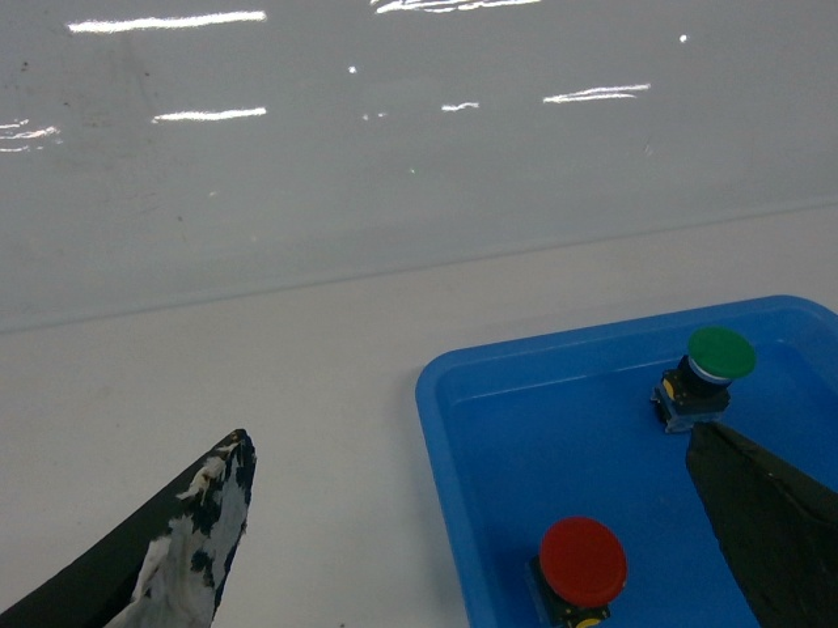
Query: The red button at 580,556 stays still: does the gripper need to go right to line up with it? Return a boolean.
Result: true
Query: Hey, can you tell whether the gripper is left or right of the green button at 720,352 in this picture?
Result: left
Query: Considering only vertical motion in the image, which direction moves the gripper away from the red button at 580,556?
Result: up
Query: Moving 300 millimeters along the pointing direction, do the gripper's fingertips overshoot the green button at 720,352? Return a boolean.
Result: true
